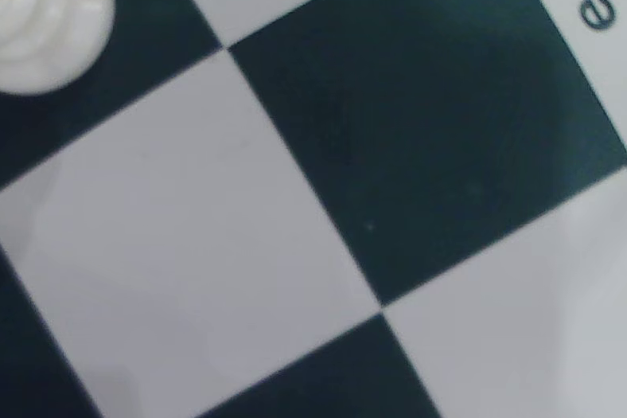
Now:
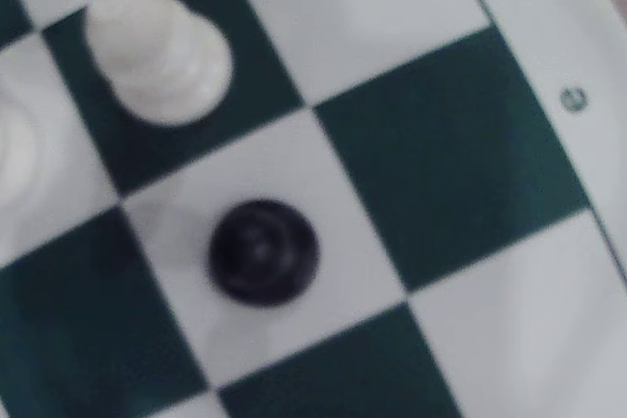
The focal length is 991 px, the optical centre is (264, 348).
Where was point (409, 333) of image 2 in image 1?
[389, 357]
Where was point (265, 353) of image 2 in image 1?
[192, 402]
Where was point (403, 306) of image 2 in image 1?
[378, 321]
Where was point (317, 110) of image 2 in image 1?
[238, 51]
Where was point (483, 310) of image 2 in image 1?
[490, 319]
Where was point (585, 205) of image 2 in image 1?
[622, 162]
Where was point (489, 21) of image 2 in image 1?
out of view
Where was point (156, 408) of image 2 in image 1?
out of view
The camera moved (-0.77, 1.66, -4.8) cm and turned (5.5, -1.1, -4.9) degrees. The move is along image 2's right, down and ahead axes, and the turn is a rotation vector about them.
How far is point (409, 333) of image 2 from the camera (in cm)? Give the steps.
Same point in image 1: (389, 357)
Lens distortion: small
With the camera's turn undone = (389, 357) rotated by (-5.5, 1.1, 4.9) degrees = (404, 464)
Shift in y = 464 - 333 = 131 px
Pixels from centre = 464 - 348 = 116 px
Depth = (focal length · move down - pixels from centre · move ahead) / shift = (991 · 1.66 - 116 · (-4.8)) / 131 = (1645.06 - (-556.8)) / 131 = 2201.86 / 131 = 16.8 cm
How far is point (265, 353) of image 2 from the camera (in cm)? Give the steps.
Same point in image 1: (192, 402)
Lens distortion: small
With the camera's turn undone = (192, 402) rotated by (-5.5, 1.1, 4.9) degrees = (202, 492)
Shift in y = 492 - 353 = 139 px
Pixels from centre = 492 - 348 = 144 px
Depth = (focal length · move down - pixels from centre · move ahead) / shift = (991 · 1.66 - 144 · (-4.8)) / 139 = (1645.06 - (-691.2)) / 139 = 2336.26 / 139 = 16.8 cm
